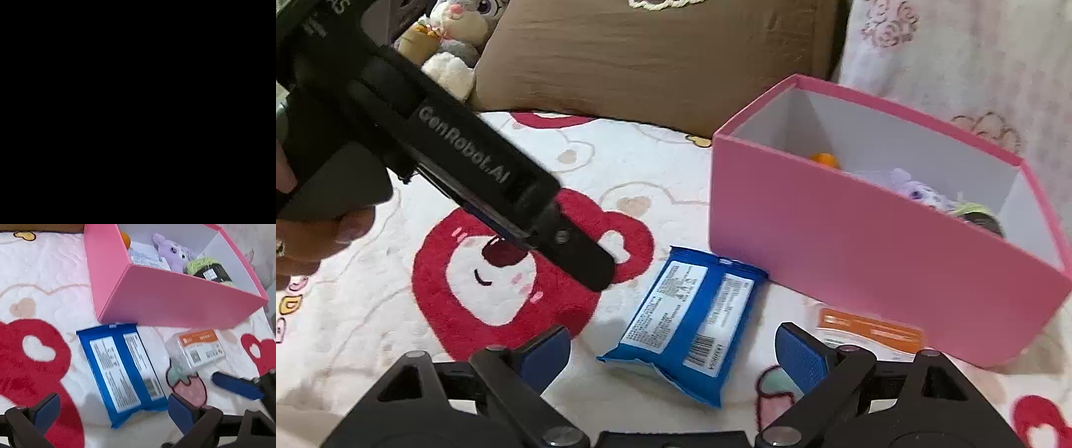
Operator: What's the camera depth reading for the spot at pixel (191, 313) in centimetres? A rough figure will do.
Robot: The photo places the spot at pixel (191, 313) at a depth of 30 cm.
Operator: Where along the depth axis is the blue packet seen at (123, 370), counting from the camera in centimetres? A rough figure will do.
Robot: The blue packet seen at (123, 370) appears at a camera distance of 24 cm.
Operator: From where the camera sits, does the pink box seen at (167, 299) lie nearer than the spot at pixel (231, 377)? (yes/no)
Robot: No
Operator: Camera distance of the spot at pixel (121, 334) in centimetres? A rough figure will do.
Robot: The distance between the lens and the spot at pixel (121, 334) is 27 cm.
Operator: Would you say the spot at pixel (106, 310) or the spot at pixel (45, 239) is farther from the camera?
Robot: Of the spot at pixel (106, 310) and the spot at pixel (45, 239), the one with the larger depth is the spot at pixel (45, 239).
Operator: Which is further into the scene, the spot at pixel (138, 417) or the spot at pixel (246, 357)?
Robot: When the spot at pixel (138, 417) and the spot at pixel (246, 357) are compared by camera distance, the farther is the spot at pixel (246, 357).
